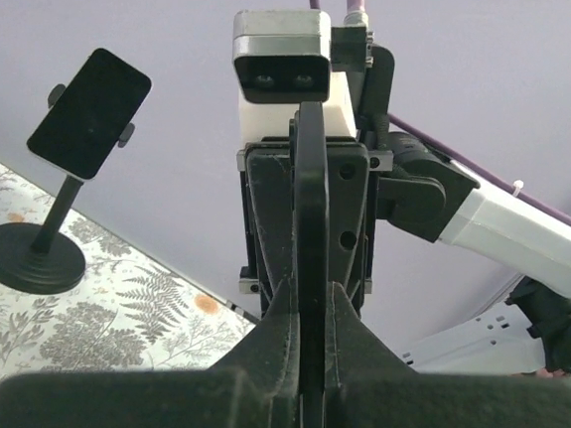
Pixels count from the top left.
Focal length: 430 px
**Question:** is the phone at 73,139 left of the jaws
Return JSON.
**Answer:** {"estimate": true}

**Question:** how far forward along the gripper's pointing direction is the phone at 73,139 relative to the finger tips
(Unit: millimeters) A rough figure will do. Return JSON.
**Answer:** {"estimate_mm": 284}

